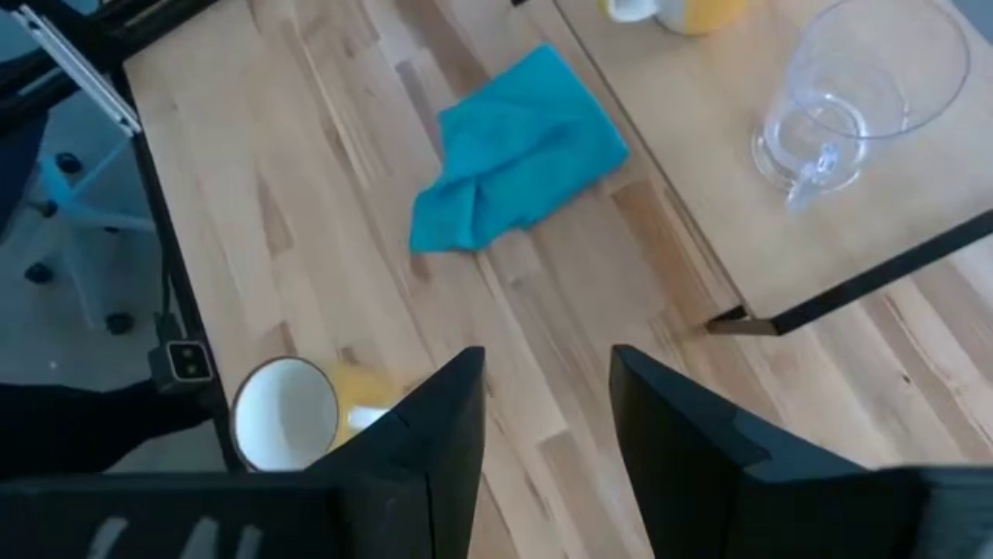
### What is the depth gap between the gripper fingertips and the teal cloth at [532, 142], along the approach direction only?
~40.9 cm

